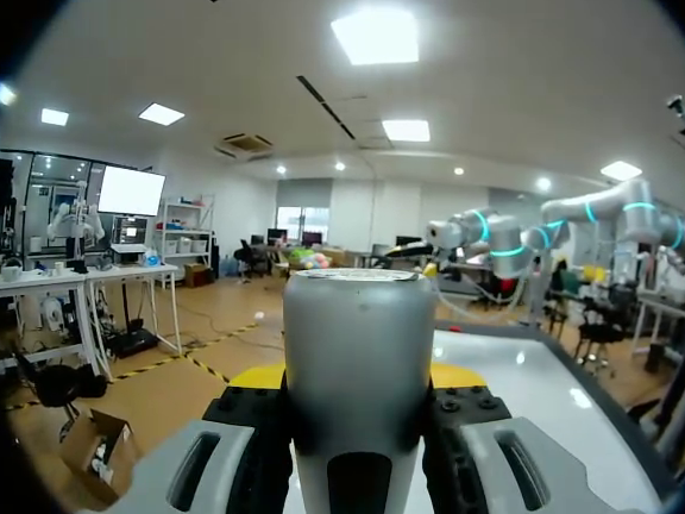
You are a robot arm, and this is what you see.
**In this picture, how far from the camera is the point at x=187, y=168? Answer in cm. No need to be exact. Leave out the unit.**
409

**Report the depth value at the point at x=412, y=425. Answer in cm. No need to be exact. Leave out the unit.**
7

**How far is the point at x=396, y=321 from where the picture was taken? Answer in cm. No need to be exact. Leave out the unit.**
7

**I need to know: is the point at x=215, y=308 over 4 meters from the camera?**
No.

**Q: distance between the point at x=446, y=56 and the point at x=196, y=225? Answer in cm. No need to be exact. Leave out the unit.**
508

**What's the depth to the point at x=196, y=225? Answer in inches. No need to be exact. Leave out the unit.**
181

